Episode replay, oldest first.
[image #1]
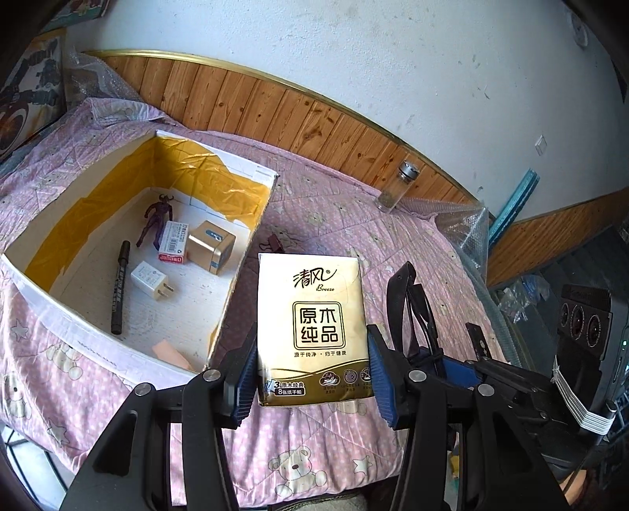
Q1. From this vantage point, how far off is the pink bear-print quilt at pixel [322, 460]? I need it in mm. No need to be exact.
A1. 208 mm

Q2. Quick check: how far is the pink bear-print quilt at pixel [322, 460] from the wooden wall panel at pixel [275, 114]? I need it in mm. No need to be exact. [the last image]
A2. 792 mm

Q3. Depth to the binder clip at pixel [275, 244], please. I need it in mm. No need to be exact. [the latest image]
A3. 407 mm

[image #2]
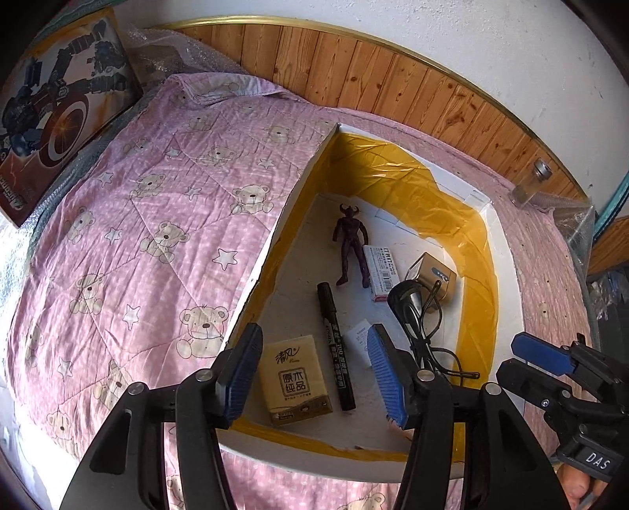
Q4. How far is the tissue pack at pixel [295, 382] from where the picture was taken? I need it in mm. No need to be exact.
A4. 187 mm

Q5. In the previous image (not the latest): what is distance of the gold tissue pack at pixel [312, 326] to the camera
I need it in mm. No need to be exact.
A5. 104 mm

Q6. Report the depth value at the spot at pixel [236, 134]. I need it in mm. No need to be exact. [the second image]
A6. 393 mm

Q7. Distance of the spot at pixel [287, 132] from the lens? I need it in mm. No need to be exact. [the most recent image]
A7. 421 mm

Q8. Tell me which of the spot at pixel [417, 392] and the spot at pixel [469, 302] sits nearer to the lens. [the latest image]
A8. The spot at pixel [417, 392]

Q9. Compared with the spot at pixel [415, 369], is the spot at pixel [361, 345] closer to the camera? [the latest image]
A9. No

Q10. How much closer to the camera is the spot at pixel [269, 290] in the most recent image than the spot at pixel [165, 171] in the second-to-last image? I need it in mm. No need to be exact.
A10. 105 mm

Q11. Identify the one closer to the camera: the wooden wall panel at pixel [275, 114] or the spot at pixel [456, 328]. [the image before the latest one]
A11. The spot at pixel [456, 328]

